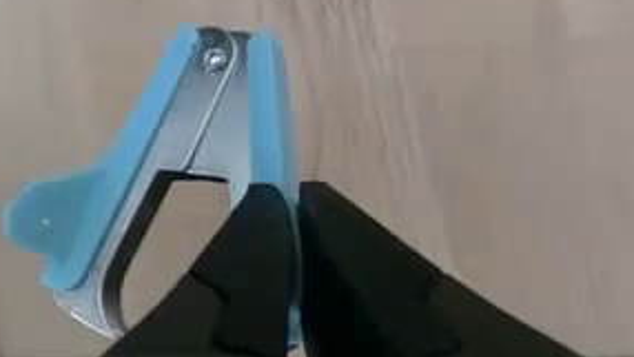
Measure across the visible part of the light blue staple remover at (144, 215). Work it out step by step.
Real size ≈ 5.3 cm
Edges: (59, 303), (285, 71)
Apparent size = √((285 − 59)² + (303 − 71)²) = 324 px
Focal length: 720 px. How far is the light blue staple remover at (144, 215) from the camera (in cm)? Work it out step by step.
Depth = focal length × real size ÷ apparent size = 720 × 5.3 ÷ 324 = 11.8 cm
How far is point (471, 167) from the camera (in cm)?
20.1
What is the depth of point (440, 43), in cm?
20.4
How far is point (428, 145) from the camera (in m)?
0.203
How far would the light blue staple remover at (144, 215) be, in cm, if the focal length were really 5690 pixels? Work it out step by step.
Depth = focal length × real size ÷ apparent size = 5690 × 5.3 ÷ 324 = 93.1 cm
